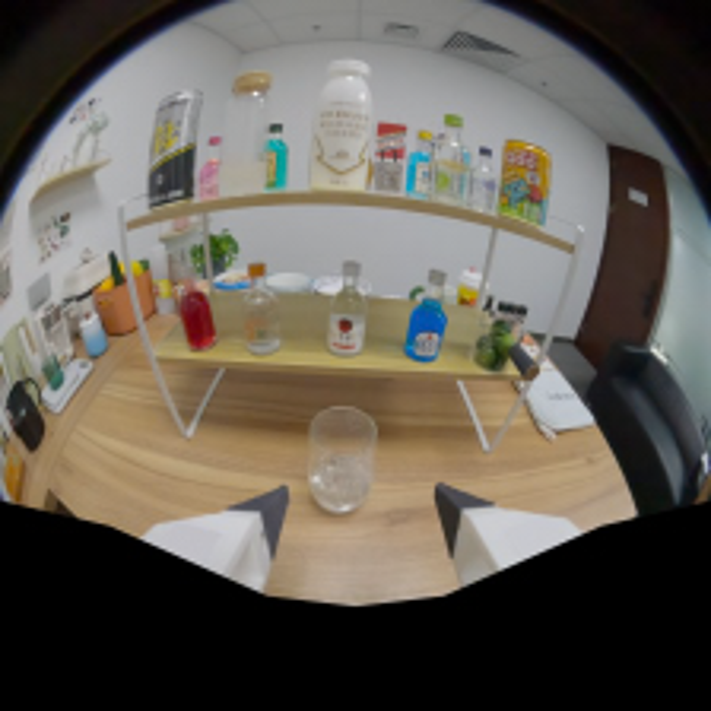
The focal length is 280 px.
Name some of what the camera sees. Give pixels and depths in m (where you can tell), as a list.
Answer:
- blue-liquid bottle (426, 325): 0.278 m
- clear bottle (261, 312)
- red-liquid bottle (195, 309): 0.261 m
- red label (347, 328): 0.278 m
- dark door (626, 255)
- clear glass (341, 458)

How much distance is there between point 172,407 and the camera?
12.78 inches

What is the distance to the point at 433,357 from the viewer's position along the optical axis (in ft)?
0.98

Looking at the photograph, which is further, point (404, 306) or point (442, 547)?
point (404, 306)

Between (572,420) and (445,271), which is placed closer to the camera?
(572,420)

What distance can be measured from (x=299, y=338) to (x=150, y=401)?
349 mm

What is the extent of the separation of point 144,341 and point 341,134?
0.991 ft

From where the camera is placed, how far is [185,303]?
0.26 meters

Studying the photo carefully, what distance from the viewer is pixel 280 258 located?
1991 millimetres

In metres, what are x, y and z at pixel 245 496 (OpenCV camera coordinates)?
(-0.141, 0.179, 0.305)

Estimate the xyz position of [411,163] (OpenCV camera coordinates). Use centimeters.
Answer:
(6.7, -23.5, 27.0)

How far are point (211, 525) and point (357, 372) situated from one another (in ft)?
0.74

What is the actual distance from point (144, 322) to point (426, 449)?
0.84 m

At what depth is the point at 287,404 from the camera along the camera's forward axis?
17.84 inches

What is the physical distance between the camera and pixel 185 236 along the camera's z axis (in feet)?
4.29

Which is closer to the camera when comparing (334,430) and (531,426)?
(334,430)

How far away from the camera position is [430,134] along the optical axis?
0.818 ft

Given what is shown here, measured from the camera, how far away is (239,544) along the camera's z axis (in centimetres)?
6.7
